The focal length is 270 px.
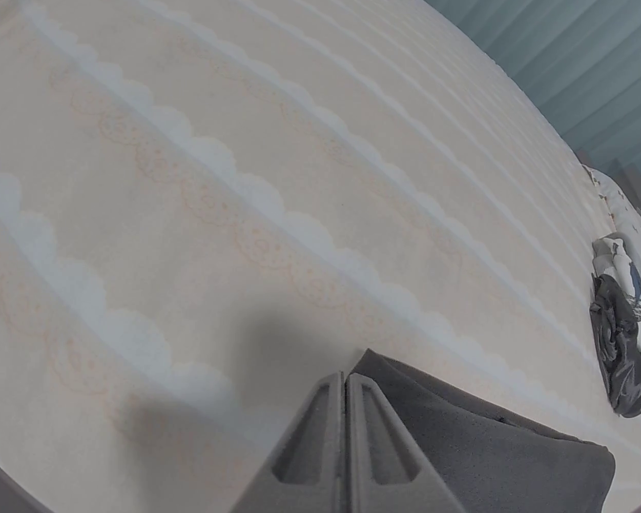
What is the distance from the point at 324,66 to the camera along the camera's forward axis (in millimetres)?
179

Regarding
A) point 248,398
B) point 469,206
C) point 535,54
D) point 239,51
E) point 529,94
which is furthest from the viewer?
point 529,94

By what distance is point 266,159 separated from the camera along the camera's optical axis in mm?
126

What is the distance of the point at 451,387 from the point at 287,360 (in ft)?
0.293

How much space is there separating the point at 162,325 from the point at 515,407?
203 mm

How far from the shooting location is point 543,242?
9.46 inches

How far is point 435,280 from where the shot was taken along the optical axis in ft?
0.472

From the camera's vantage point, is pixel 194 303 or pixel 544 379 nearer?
pixel 194 303

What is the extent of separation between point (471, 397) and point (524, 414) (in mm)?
63

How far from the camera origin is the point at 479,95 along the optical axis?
1.146 feet

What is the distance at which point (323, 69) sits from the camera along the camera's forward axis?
0.578 feet

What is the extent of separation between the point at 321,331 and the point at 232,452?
0.183ft

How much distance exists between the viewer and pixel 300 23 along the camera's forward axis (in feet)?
0.638

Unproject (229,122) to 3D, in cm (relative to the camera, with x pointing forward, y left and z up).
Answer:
(12.5, 4.8, 6.8)

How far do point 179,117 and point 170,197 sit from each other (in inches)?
1.83

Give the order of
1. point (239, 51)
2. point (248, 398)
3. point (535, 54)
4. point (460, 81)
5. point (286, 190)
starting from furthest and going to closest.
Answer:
point (535, 54), point (460, 81), point (239, 51), point (286, 190), point (248, 398)

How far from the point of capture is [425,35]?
371mm

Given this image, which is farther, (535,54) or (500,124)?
(535,54)

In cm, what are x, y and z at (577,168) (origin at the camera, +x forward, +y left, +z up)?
(63.4, -87.0, 29.4)

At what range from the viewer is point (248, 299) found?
10.0 centimetres

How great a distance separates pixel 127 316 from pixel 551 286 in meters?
0.328

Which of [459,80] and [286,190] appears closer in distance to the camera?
[286,190]

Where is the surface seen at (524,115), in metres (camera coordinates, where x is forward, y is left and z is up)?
(0.500, -0.507, 0.354)
